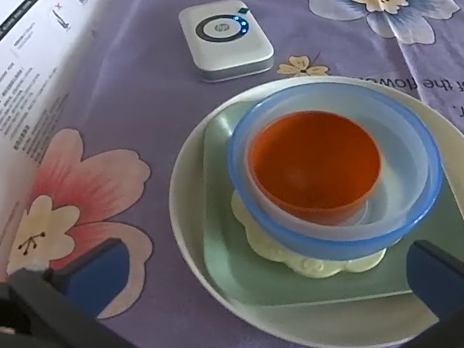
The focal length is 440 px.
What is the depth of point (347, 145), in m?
0.225
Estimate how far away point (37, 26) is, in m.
0.340
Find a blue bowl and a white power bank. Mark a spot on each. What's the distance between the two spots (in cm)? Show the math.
Blue bowl: at (407, 166), depth ~ 21.0 cm
White power bank: at (227, 42), depth ~ 33.5 cm
Offset in the image plane ~ 13.5 cm
Depth offset = 33.5 - 21.0 = 12.5 cm
Distance = sqrt(offset in the image plane**2 + depth offset**2) = sqrt(13.5**2 + 12.5**2) = 18.4 cm
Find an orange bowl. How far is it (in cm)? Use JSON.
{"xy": [314, 166], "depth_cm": 22.4}
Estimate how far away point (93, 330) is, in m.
0.069
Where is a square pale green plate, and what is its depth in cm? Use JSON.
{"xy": [227, 265], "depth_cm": 21.6}
